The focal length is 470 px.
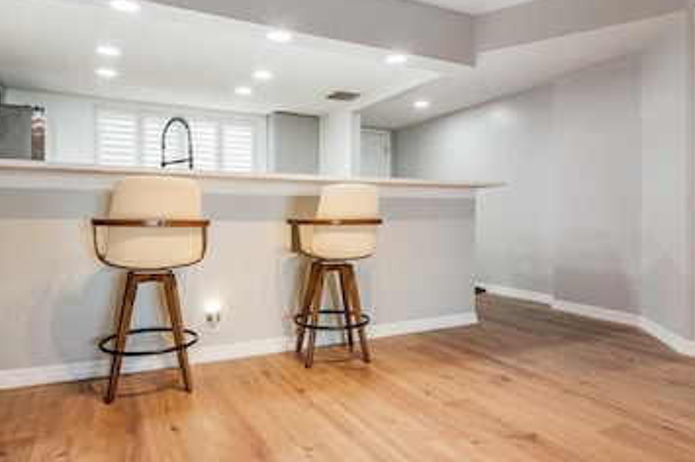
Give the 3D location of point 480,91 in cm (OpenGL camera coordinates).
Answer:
(137, 145, -482)

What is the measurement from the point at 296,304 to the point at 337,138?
3.65m

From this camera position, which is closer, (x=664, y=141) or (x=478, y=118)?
(x=664, y=141)

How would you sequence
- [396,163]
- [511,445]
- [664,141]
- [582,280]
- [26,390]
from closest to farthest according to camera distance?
[511,445], [26,390], [664,141], [582,280], [396,163]

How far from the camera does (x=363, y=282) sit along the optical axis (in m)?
3.24

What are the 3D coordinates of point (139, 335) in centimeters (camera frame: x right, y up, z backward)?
(-112, -56, -253)

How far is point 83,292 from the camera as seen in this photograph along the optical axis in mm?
2393

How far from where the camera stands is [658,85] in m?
3.32

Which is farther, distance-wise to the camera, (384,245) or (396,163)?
(396,163)

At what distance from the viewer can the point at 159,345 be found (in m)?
2.57

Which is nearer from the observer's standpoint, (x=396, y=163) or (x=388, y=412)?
(x=388, y=412)

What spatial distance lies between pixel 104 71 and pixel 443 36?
331cm

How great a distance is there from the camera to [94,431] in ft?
6.00

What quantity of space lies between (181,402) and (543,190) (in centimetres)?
397

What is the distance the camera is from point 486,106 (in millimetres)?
5424

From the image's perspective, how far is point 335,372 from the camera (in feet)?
8.38

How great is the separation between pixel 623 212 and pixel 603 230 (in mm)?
241

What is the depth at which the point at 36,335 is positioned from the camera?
7.55 ft

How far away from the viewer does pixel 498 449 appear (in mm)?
1718

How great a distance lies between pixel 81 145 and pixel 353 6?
4.12 m

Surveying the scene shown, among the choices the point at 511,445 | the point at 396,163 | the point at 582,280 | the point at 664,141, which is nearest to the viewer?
the point at 511,445

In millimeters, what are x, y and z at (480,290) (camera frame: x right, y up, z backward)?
(1366, -612, -4861)

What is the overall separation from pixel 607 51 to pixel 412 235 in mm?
2128
